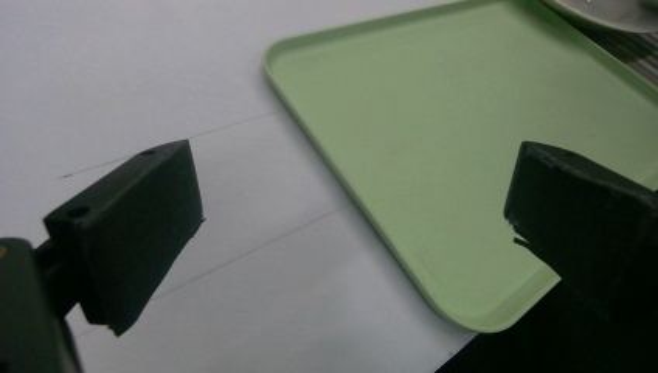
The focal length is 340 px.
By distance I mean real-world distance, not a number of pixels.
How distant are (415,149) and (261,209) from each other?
0.412ft

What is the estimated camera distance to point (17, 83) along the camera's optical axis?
21.9 centimetres

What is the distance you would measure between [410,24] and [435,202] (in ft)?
0.699

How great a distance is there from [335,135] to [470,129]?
0.119 metres

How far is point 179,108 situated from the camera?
23.5 centimetres

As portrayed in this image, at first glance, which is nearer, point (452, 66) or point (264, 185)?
point (264, 185)

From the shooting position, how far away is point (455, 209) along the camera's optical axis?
9.28 inches

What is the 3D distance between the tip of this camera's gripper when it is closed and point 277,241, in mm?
103

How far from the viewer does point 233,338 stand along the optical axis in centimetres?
16.6

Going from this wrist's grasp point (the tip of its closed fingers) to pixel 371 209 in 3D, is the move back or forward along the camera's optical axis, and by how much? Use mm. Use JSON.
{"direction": "forward", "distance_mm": 104}

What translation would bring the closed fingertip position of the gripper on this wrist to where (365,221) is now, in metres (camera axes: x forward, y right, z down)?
(0.110, 0.019, 0.027)

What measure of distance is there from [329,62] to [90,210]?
26.0 centimetres

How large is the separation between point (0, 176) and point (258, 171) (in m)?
0.140

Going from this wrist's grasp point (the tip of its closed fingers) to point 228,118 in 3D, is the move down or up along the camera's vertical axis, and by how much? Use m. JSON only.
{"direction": "up", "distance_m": 0.044}

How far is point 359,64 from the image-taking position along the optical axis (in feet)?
0.977

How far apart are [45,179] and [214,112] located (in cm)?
10.6

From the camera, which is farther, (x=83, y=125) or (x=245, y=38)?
(x=245, y=38)

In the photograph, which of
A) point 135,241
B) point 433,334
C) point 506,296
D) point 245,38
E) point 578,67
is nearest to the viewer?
point 135,241

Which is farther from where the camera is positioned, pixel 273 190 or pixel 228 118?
pixel 228 118

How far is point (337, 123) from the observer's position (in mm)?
256

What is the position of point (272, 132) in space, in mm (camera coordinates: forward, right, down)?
(240, -41, -38)

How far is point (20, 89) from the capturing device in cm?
21.7

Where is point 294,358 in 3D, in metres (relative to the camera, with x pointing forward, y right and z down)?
(0.167, -0.018, 0.085)

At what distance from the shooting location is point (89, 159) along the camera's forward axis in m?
0.201

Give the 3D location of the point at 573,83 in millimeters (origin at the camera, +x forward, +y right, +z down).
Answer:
(351, 257, -109)

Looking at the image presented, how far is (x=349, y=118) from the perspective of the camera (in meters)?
0.261

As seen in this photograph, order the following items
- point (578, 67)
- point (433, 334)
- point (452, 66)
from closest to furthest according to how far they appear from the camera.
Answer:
1. point (433, 334)
2. point (452, 66)
3. point (578, 67)
